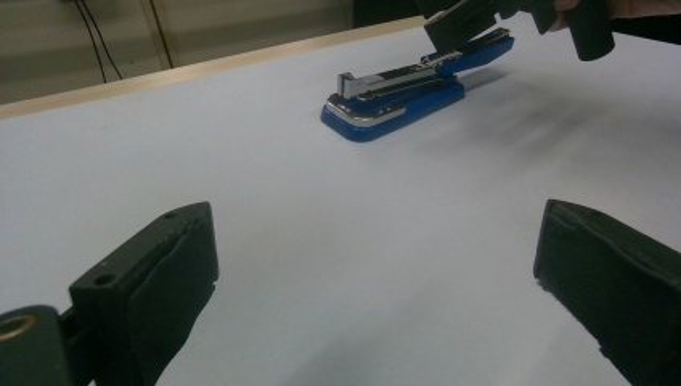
How far away from the viewer does point column 344, row 361 sit? Round it. Reply in plain English. I'd say 14 centimetres.
what is distance of point column 420, row 359 to the camera
Round it. Reply in plain English. I'd estimate 14 centimetres.
What's the distance to point column 352, row 193 from the camera position? Round it. Reply in plain English. Its depth is about 22 centimetres.
From where the camera is, is point column 614, row 283 the more distant one compared to point column 603, row 364? no
For this image, determine the depth of point column 575, row 41. Round it. Reply in plain English. About 26 centimetres from the camera.
Can you tell how far point column 309, row 274 is from the camera? Round it. Reply in plain English. 17 centimetres.
